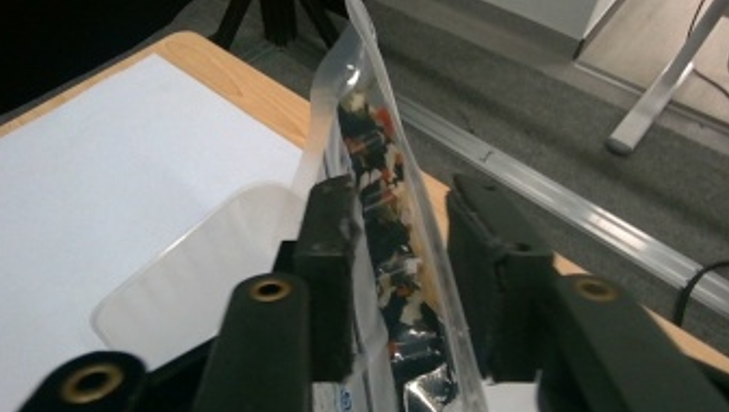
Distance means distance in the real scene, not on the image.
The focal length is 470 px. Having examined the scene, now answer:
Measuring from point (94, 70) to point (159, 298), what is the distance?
140.4 centimetres

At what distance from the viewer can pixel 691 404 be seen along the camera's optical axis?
5.0cm

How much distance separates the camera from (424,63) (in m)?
1.527

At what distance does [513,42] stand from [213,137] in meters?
1.425

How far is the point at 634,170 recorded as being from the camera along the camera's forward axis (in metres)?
1.277

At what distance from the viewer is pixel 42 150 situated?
1.367 feet

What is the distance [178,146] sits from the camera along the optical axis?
0.425 m

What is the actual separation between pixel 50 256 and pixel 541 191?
112.4 cm

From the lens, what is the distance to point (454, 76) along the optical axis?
1.492 meters

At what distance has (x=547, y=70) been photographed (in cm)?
151.6

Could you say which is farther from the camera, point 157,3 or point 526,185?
point 157,3

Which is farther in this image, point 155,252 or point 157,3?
point 157,3

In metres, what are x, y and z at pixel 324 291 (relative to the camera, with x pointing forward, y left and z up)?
(0.077, 0.007, -0.014)

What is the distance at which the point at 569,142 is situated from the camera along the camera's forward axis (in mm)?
1334

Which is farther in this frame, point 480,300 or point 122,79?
point 122,79

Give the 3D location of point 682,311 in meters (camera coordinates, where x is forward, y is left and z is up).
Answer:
(1.037, -0.695, -0.230)

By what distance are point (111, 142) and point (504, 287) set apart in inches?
17.25
